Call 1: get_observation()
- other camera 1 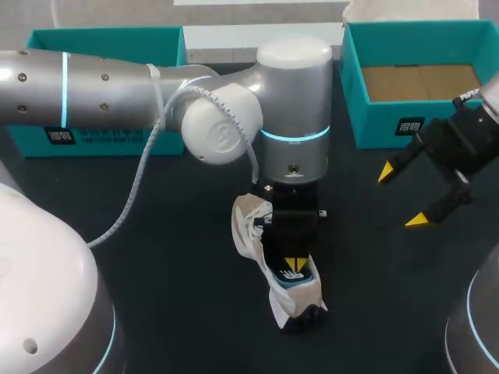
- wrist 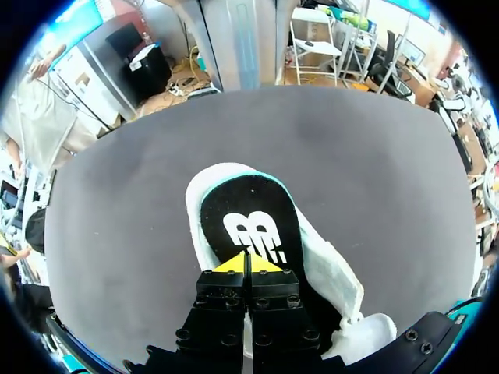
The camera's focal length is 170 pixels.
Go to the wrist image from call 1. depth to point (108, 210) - 22cm
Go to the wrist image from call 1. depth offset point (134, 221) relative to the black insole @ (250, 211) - 12cm
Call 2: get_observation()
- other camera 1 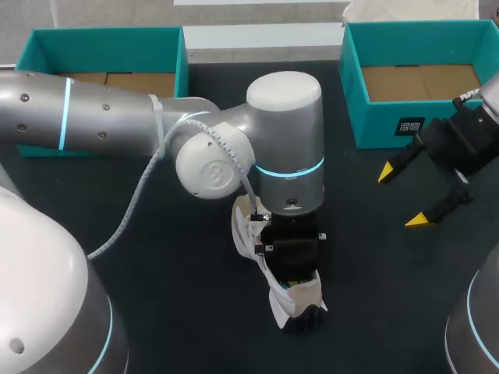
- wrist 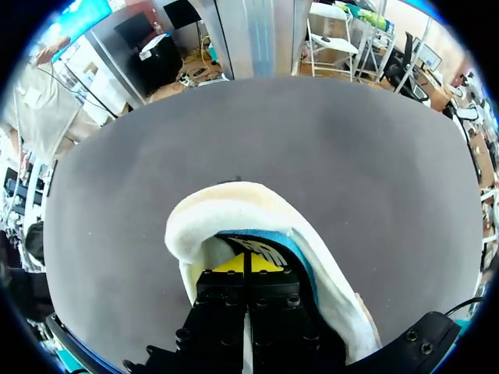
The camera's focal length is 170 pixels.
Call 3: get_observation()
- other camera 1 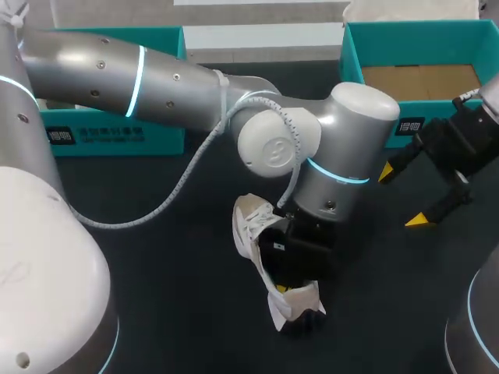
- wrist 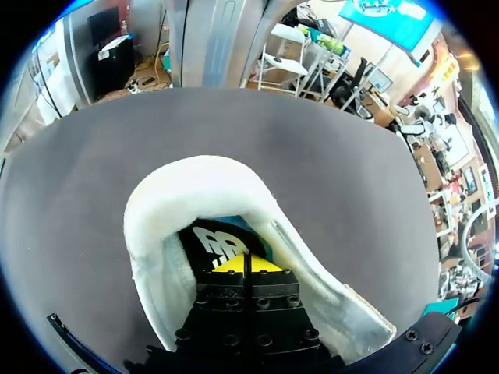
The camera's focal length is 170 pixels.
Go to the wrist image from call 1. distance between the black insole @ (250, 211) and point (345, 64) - 204cm
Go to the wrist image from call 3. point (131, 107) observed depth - 18cm
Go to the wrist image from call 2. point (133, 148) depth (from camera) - 22cm
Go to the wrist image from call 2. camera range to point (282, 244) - 8cm
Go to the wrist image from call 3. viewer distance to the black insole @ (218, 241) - 10cm
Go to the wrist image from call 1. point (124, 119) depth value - 138cm
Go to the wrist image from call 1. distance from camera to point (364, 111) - 25cm
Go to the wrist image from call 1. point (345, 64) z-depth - 116cm
